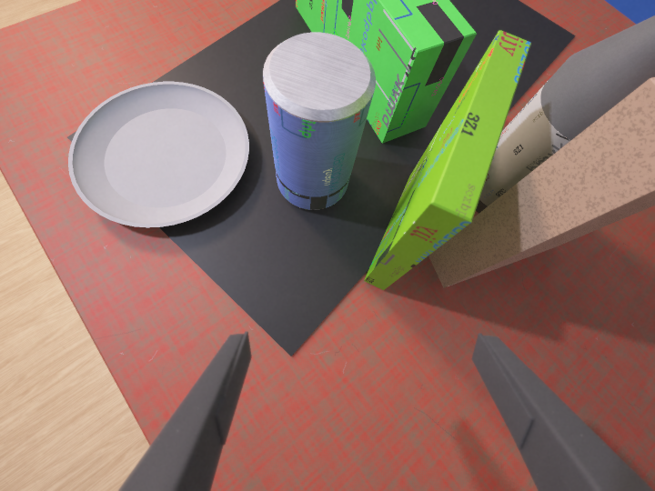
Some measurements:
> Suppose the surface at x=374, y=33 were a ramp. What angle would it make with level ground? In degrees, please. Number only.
90
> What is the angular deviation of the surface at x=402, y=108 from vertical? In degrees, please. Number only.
0
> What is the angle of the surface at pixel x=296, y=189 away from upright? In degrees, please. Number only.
0
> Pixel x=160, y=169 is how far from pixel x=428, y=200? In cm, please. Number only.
24.7
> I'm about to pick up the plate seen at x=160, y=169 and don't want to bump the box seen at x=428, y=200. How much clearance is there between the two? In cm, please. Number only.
13.4
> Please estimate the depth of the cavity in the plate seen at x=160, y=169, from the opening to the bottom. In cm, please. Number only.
1.0
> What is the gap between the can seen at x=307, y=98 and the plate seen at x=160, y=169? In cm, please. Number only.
2.6
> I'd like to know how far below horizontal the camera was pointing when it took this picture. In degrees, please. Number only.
70
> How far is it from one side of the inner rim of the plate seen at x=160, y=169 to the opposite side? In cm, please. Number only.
14.4
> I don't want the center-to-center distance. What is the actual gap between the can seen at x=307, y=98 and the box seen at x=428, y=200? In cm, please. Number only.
4.8
